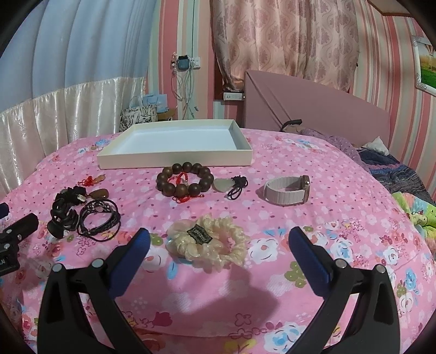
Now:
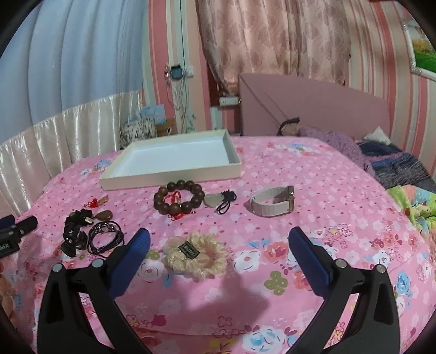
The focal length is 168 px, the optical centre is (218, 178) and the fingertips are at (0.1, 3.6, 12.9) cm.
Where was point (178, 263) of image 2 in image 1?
[191, 248]
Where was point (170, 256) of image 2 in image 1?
[179, 240]
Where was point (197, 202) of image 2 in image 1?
[206, 185]
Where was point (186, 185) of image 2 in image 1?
[193, 167]
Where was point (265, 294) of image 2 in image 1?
[287, 286]
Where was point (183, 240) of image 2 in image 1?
[193, 223]
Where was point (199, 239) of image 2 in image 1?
[212, 223]
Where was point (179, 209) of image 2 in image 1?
[186, 191]
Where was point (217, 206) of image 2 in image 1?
[227, 191]
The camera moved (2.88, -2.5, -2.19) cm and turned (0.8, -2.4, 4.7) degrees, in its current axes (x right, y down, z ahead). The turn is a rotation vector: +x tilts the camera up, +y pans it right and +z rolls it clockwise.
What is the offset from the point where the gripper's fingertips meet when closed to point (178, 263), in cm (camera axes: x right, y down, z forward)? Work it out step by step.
Same point in image 1: (191, 248)
Lens distortion: too large to triangulate
Depth ≈ 15.3 cm
Right of the camera ≈ -4.1 cm
Down from the camera ≈ 8.6 cm
Offset = (right, down, depth) − fingertips = (-4.1, 8.6, 15.3) − (0.1, 3.6, 12.9) = (-4.2, 5.0, 2.4) cm
Would the fingertips close on that exact spot? no
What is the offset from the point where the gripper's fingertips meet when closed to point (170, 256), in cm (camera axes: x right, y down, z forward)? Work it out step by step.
Same point in image 1: (179, 240)
Lens distortion: too large to triangulate
Depth ≈ 17.3 cm
Right of the camera ≈ -5.5 cm
Down from the camera ≈ 8.9 cm
Offset = (right, down, depth) − fingertips = (-5.5, 8.9, 17.3) − (0.1, 3.6, 12.9) = (-5.6, 5.3, 4.4) cm
Would the fingertips close on that exact spot? no
